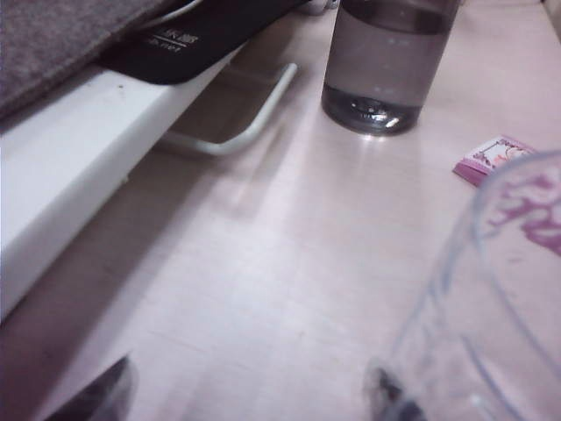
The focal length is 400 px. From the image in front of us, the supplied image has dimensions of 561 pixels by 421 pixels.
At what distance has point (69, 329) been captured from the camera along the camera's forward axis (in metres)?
0.155

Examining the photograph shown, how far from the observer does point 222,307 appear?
168 millimetres

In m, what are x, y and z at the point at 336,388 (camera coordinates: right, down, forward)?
(0.018, 0.066, 0.150)

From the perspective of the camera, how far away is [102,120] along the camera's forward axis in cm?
15.3

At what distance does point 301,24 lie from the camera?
38.8cm

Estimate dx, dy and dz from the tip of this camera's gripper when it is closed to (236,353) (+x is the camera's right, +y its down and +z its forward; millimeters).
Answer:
(-11, 17, 60)

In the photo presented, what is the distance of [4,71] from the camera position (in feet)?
0.482

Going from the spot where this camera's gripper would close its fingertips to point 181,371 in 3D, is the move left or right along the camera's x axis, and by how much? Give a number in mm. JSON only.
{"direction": "left", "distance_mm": 30}

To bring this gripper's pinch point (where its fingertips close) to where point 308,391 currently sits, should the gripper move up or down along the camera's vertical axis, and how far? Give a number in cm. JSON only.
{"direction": "down", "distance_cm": 2.9}

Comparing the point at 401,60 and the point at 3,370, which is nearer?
the point at 3,370

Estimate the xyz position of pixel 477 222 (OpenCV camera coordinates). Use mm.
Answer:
(104, 6, 219)

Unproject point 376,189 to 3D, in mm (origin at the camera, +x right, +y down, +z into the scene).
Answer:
(51, -13, 231)

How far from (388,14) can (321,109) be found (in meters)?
0.080

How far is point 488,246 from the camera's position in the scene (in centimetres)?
20.7

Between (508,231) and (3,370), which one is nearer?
(3,370)

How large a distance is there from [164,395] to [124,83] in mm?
126

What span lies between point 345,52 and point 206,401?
0.675 feet

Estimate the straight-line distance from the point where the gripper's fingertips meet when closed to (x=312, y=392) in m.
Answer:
0.063

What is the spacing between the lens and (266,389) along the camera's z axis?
0.147 metres

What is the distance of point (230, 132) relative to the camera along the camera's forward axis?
0.826 ft

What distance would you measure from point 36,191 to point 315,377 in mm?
116

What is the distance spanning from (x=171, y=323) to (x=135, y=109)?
8.7cm

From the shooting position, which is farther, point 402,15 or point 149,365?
point 402,15

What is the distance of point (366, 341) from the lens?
0.164m

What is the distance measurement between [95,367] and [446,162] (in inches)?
8.70
